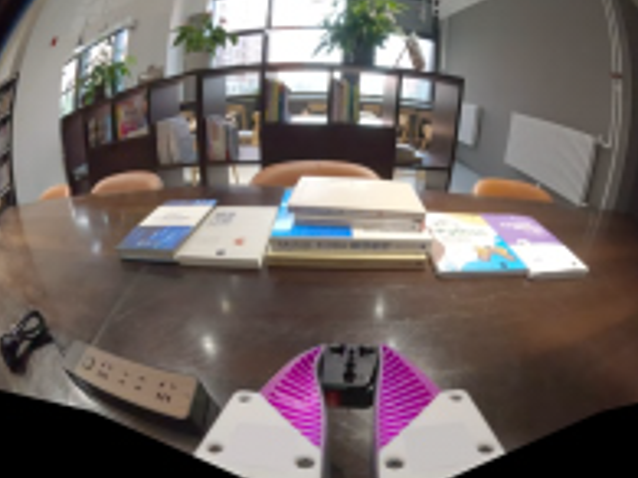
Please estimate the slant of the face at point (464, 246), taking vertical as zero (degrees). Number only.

90

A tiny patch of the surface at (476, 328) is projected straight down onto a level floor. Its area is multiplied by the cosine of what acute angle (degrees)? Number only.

0

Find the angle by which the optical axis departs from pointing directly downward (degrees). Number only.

60

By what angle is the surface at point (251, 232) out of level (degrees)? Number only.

1

